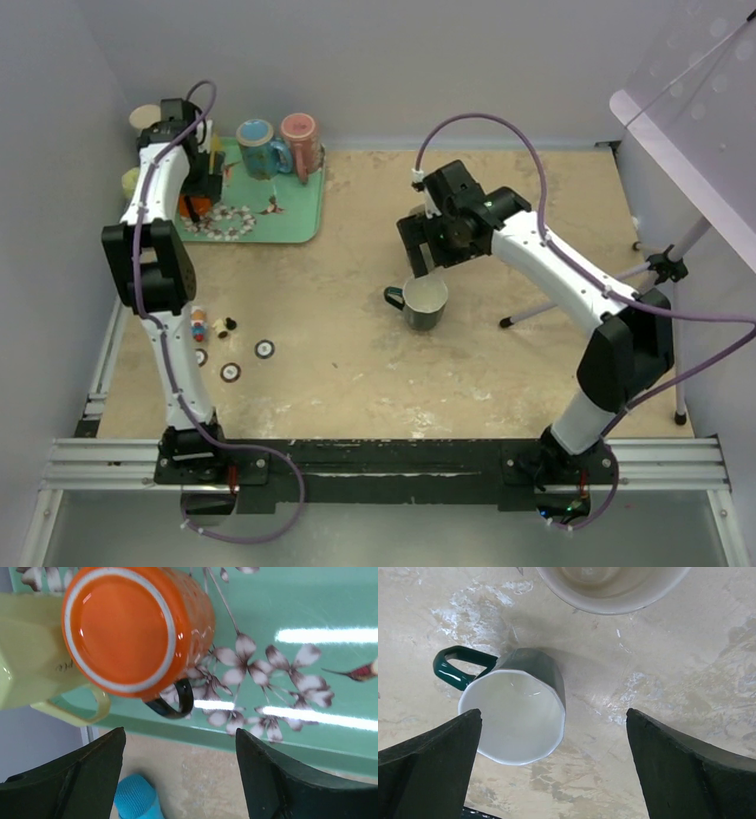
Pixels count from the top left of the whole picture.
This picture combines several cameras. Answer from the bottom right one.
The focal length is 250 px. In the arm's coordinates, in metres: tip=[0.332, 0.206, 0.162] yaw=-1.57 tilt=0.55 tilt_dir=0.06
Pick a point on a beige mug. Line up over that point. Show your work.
Beige mug: at (612, 570)
Going straight down, the gripper lands at: (556, 689)
Offset right in the picture: about 0.055 m
Offset up in the picture: about 0.108 m
Picture right, in the arm's axes = (cos(yaw), sin(yaw)) = (cos(-1.57), sin(-1.57)) = (0.001, -1.000)
Picture up, in the arm's axes = (-sin(yaw), cos(yaw)) = (1.000, 0.001)
Move = offset right * picture right + offset up * picture up = 0.055 * (0.001, -1.000) + 0.108 * (1.000, 0.001) = (0.108, -0.055) m
Goal = tip + move = (0.332, 0.206) + (0.108, -0.055) = (0.440, 0.151) m
Distance to move = sqrt(0.108^2 + (-0.055)^2) = 0.121 m
Lined up before the move (within 0.02 m)? 0.121 >= 0.02, so no
